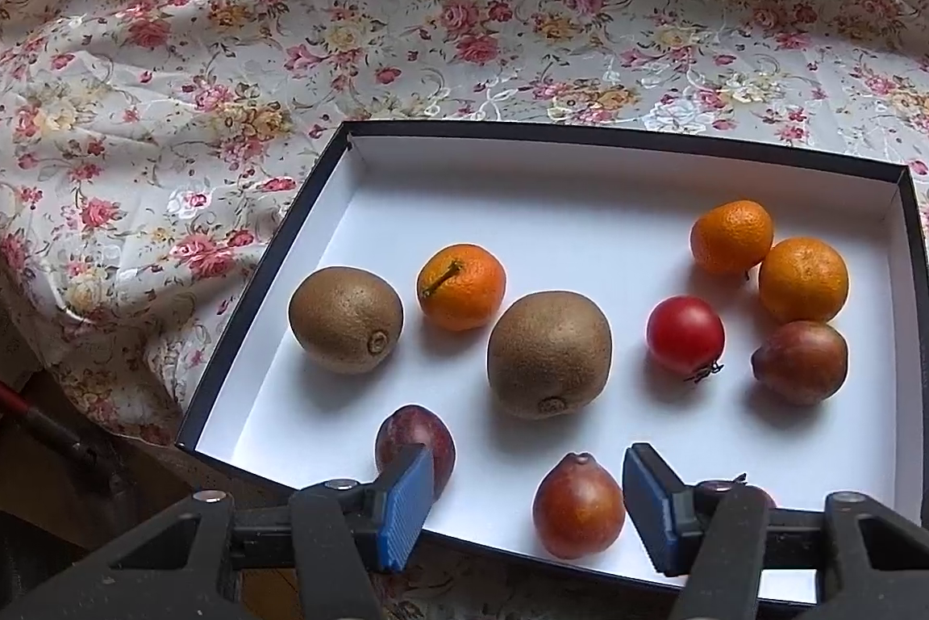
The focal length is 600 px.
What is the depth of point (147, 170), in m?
0.350
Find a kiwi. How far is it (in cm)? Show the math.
Pixel: (552, 341)
Edges: (549, 291), (549, 416)
Span in pixels = 416 − 291 = 125 px
True span ≈ 5.2 cm
Depth = focal length × true span / span in pixels = 600 × 5.2 / 125 = 25.0 cm
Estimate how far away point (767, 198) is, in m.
0.304
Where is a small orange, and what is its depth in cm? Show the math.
Pixel: (463, 280)
Edges: (434, 323), (487, 251)
Span in pixels = √((487 − 434)² + (323 − 251)²) = 89 px
True span ≈ 4.3 cm
Depth = focal length × true span / span in pixels = 600 × 4.3 / 89 = 29.0 cm
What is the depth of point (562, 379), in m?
0.239
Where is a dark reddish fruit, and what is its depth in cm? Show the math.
Pixel: (579, 513)
Edges: (543, 545), (611, 476)
Span in pixels = √((611 − 543)² + (545 − 476)²) = 97 px
True span ≈ 3.7 cm
Depth = focal length × true span / span in pixels = 600 × 3.7 / 97 = 22.9 cm
